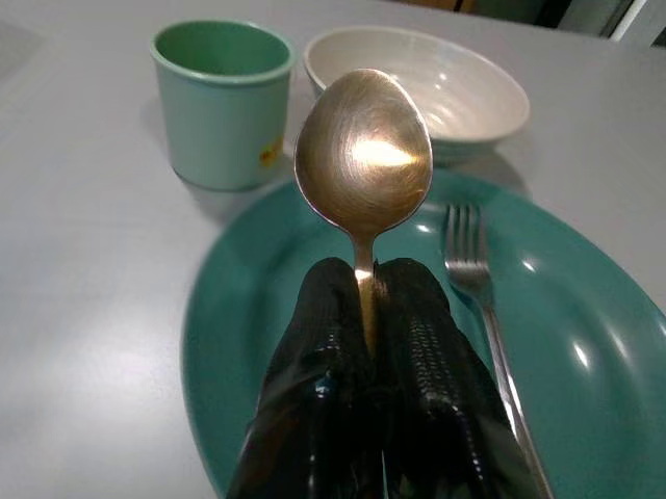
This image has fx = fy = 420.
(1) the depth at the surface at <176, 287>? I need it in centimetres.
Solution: Approximately 21.2 centimetres.
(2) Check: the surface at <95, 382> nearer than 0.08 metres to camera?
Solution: No.
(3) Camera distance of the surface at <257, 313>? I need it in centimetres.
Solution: 19.4 centimetres from the camera.
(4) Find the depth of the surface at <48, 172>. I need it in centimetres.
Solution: Somewhere near 25.1 centimetres.
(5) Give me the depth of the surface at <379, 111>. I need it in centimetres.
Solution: Depth: 13.1 centimetres.
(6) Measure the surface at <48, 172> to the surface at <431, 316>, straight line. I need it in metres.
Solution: I'd say 0.265 metres.
